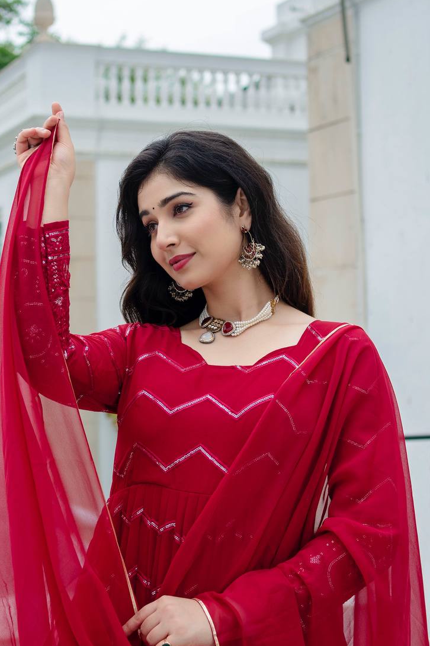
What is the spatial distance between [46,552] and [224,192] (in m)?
0.61

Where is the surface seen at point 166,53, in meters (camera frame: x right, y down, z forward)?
(-0.39, -2.17, 6.82)

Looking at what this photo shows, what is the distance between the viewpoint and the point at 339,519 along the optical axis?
1.22 m

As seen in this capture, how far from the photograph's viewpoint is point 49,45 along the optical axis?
6265mm

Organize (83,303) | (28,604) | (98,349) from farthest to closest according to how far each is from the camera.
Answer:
(83,303), (98,349), (28,604)

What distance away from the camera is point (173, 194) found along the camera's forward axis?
51.9 inches

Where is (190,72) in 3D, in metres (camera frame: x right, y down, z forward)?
(-0.20, -2.07, 6.98)

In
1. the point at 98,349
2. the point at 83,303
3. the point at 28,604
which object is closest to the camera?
the point at 28,604

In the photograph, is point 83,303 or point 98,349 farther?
point 83,303

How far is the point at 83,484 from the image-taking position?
4.15 feet

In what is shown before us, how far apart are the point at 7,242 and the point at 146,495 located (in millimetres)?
446

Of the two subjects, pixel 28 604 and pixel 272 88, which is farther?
pixel 272 88

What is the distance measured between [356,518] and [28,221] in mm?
660

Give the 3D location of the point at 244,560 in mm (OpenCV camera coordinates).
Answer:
(43, 343, 1227)

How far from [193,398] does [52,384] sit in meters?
0.21

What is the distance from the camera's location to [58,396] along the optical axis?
127 cm

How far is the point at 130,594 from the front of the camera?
4.10 ft

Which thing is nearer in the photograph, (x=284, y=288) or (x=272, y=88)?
(x=284, y=288)

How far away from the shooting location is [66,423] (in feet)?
4.19

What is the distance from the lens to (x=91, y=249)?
259 inches

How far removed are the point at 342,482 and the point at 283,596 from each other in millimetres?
185

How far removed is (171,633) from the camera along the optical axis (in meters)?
1.15

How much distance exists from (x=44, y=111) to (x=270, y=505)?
18.4 ft
